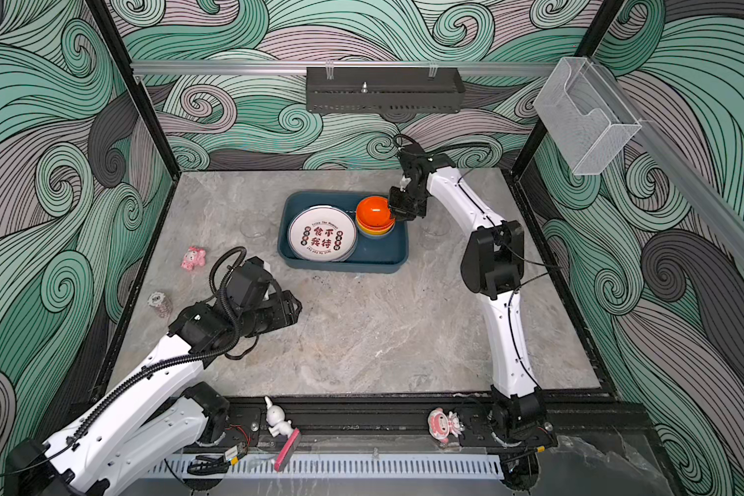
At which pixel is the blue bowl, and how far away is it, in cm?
(365, 234), 102.7 cm
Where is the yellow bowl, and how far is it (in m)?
(370, 233), 1.024 m
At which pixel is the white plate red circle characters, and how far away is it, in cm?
(324, 233), 104.4 cm
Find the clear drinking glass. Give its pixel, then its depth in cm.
(255, 231), 104.6 cm
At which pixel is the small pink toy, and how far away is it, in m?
(195, 256), 0.985 m
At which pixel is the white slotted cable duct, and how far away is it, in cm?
(260, 466), 70.9 cm
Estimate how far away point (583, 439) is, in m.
0.731
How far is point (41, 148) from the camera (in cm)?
70.6
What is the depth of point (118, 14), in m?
0.887
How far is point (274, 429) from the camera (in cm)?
71.5
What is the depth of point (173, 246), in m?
1.051
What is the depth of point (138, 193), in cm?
106.5
